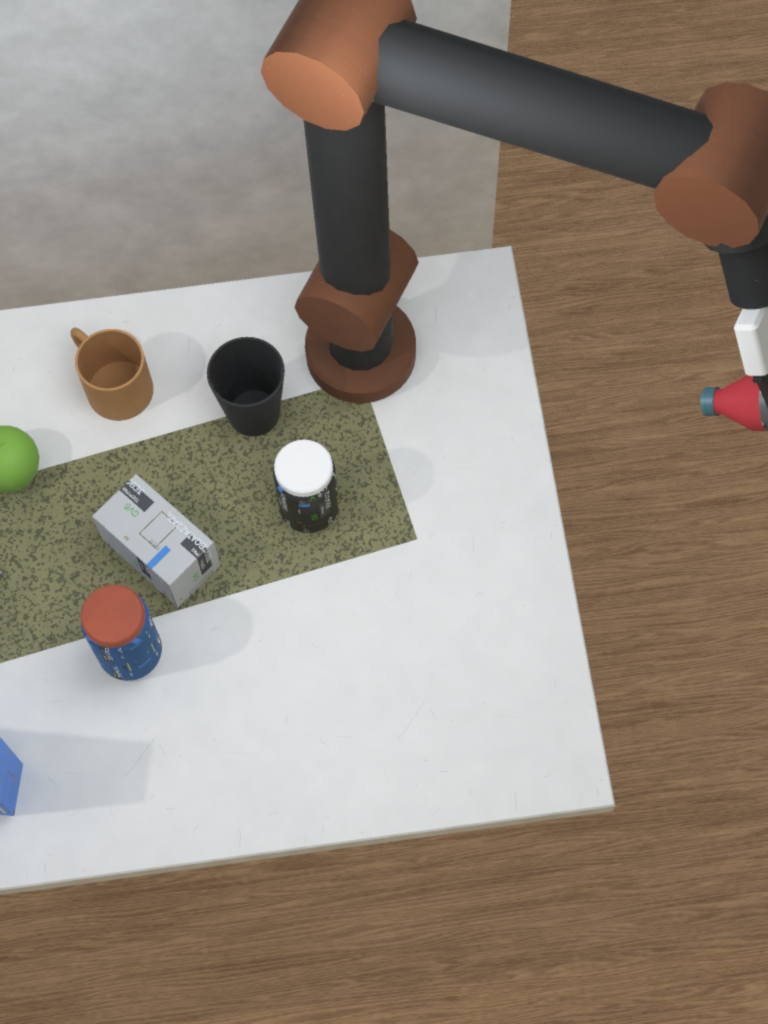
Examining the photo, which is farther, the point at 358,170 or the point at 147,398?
the point at 147,398

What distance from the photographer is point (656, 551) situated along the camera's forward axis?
2977 millimetres

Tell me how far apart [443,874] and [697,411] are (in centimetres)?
91.2

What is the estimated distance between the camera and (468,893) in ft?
9.091

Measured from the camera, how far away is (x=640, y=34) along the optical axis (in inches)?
132.54

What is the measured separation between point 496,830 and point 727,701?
0.432 metres

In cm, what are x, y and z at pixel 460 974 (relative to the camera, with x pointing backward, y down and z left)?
(-272.5, 70.8, -11.7)

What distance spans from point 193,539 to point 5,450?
0.811 feet

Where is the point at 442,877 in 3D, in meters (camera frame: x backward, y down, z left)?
(-2.781, 0.571, -0.091)

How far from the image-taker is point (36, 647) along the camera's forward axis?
6.639ft

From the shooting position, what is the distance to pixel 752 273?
1673 millimetres

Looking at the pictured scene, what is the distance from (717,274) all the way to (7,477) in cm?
157.4

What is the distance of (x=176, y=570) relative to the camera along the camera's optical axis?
1975mm

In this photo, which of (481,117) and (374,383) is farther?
(374,383)

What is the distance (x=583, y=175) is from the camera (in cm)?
325.3

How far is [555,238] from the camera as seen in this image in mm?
3204

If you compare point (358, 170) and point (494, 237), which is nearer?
point (358, 170)
